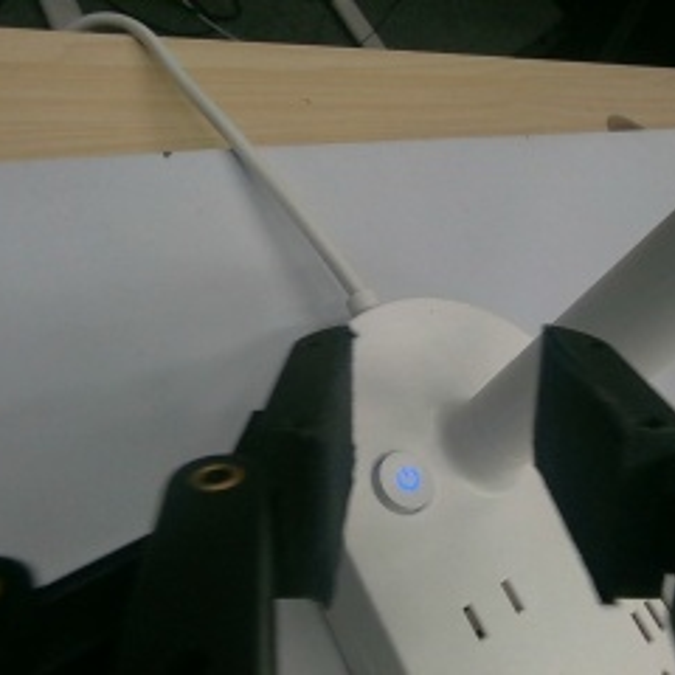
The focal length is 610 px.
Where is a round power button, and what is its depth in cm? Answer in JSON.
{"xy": [400, 473], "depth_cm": 15.1}
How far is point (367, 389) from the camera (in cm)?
16.3
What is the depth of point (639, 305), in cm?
11.0
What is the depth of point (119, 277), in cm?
18.7
